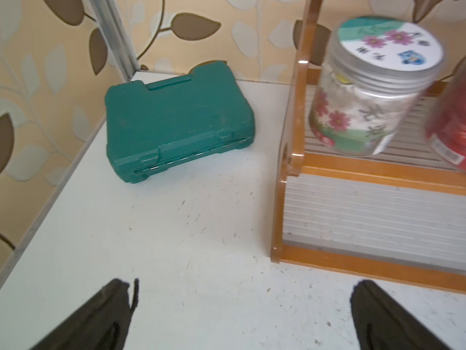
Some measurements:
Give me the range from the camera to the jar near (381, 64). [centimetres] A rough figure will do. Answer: 16
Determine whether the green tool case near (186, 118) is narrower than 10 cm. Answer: no
